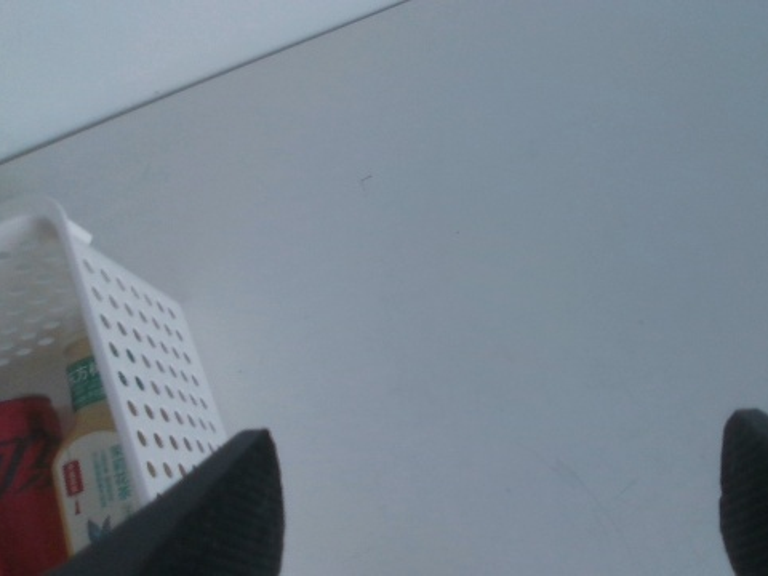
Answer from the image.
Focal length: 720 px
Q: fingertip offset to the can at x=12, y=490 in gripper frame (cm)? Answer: left by 24.3, down by 15.5, forward by 20.7
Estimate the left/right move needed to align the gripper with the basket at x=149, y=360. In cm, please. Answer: left by 16.7
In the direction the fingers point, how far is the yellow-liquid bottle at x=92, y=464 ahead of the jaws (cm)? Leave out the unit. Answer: 22.1
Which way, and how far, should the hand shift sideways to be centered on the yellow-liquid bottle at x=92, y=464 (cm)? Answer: left by 20.8
